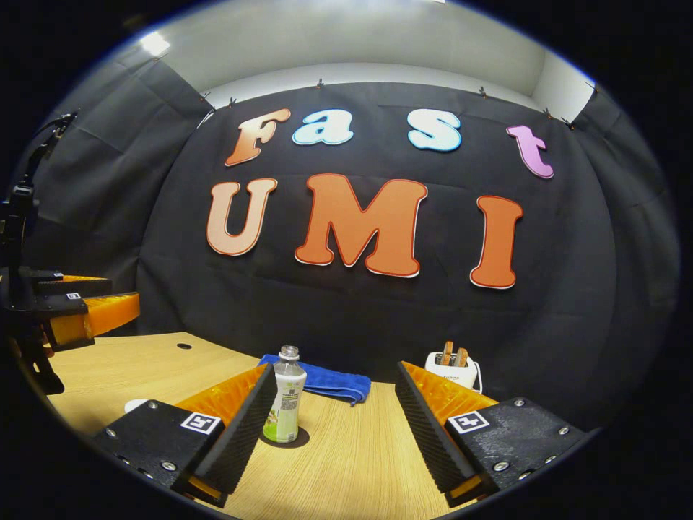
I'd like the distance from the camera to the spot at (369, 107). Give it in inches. 28.2 inches
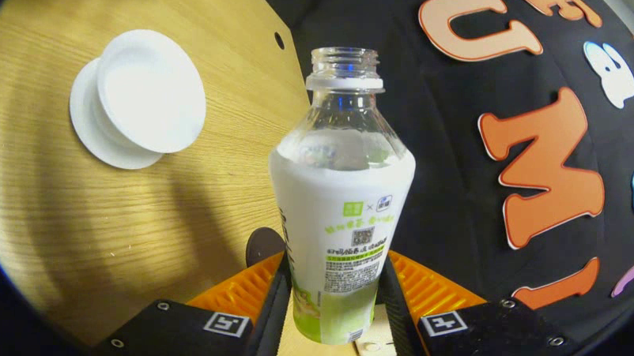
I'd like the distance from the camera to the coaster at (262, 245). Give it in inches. 13.0 inches
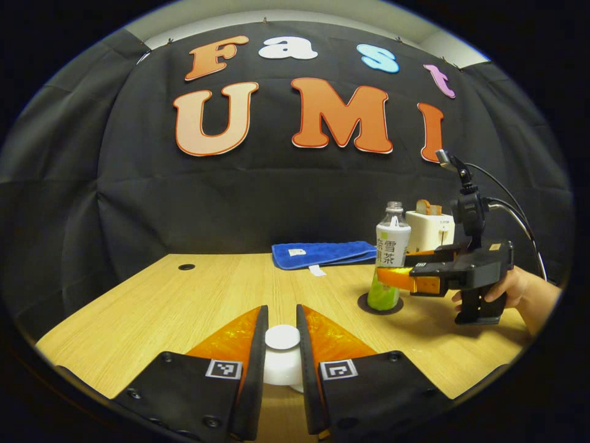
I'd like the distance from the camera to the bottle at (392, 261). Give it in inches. 11.1 inches
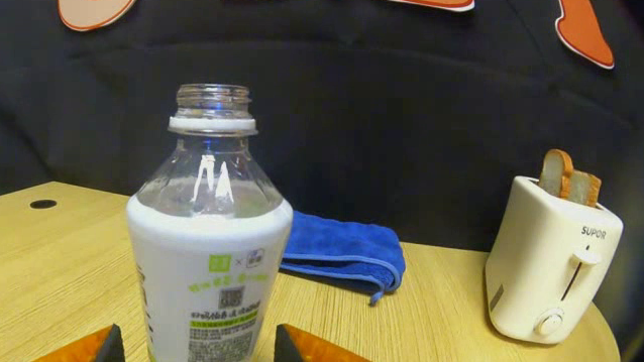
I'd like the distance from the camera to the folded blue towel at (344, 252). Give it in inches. 14.8 inches
